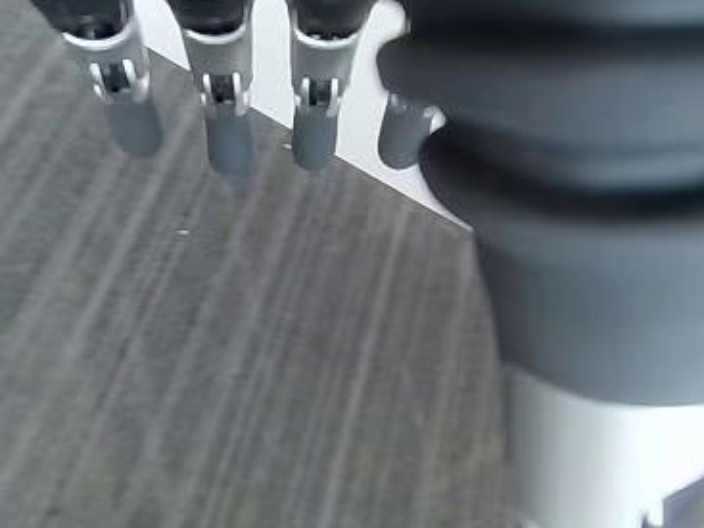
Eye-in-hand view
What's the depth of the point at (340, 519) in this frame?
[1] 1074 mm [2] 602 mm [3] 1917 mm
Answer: 2
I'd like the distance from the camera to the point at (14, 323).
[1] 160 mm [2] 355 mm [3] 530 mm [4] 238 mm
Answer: 3
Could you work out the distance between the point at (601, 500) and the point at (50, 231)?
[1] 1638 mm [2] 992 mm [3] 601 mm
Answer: 3
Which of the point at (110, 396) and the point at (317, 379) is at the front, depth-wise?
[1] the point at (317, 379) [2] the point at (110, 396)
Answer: 2
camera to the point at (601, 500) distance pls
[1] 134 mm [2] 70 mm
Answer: 2
